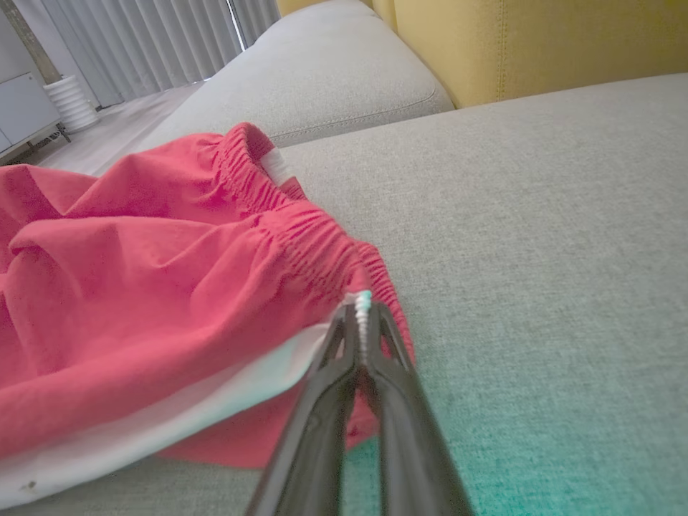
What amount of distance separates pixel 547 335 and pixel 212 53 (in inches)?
153.28

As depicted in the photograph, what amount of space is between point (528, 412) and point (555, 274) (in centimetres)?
6.3

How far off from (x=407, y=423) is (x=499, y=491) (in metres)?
0.058

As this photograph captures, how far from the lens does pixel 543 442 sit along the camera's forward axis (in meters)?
0.099

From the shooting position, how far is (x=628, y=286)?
0.431 feet

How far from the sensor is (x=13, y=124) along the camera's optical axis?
2.267 metres

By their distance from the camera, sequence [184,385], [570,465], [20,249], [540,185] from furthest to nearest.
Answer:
[540,185]
[20,249]
[184,385]
[570,465]

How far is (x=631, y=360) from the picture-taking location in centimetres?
11.0

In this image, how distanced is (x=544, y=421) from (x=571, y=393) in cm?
1.4

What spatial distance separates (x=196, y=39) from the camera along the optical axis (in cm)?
325.5

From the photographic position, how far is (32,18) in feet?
9.647

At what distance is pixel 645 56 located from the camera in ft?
1.333

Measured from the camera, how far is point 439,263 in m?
0.162

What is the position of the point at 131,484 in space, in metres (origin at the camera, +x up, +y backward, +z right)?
(-0.080, -0.120, -0.076)

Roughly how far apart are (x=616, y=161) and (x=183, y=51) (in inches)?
154.35

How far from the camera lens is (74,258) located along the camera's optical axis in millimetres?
147

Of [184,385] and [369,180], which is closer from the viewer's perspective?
[184,385]

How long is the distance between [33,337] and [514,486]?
0.194 m

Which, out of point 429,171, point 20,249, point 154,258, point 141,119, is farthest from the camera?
point 141,119

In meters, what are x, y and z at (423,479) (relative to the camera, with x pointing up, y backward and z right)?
(-0.035, -0.053, 0.013)

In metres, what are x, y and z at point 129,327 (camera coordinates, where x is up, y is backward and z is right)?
(-0.028, -0.143, -0.086)

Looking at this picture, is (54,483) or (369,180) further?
(369,180)

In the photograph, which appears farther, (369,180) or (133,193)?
(369,180)
